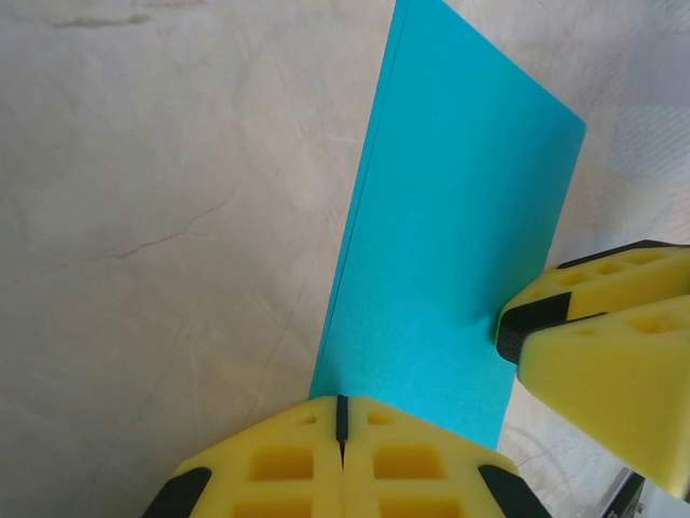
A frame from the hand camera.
| extra depth of point 579,144 over the paper located at 453,248 | 0.033 m |
| real distance point 432,340 to the paper located at 453,248 | 0.025 m |
| which farther point 535,22 vs point 520,417 | Point 520,417 |
| point 532,186 z distance from camera | 0.126 m |
